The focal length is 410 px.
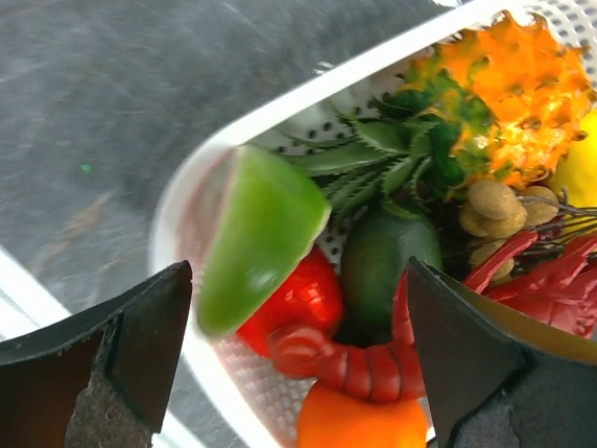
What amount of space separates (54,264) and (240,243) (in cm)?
17.8

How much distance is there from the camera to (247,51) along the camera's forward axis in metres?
0.251

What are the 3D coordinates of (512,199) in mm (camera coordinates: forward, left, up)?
(204, -108, 12)

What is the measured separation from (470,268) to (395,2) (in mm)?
182

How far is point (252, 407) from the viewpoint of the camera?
225mm

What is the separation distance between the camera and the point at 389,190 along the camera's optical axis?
0.225 metres

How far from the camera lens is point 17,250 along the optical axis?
0.788ft

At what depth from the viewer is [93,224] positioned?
250 mm

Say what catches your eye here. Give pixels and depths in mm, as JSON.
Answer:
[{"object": "watermelon slice", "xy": [256, 234], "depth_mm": 134}, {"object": "spiky orange pineapple", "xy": [516, 84], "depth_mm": 202}, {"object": "red lobsters", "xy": [364, 369], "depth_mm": 220}, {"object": "dark green fruit", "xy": [385, 265], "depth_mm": 212}, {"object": "yellow lemon", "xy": [589, 171], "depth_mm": 294}]

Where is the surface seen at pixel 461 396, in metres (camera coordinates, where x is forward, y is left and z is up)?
(0.097, -0.039, -0.041)

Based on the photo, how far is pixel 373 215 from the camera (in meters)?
0.221

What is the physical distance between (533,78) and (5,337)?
0.347 meters

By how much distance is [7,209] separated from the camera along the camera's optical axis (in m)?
0.233

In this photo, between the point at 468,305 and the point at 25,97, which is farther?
the point at 25,97

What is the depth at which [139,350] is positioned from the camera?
0.102 metres

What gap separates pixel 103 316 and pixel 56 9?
0.199 metres

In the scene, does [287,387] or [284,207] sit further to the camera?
[287,387]

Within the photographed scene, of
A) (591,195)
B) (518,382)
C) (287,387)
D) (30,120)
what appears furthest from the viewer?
(591,195)
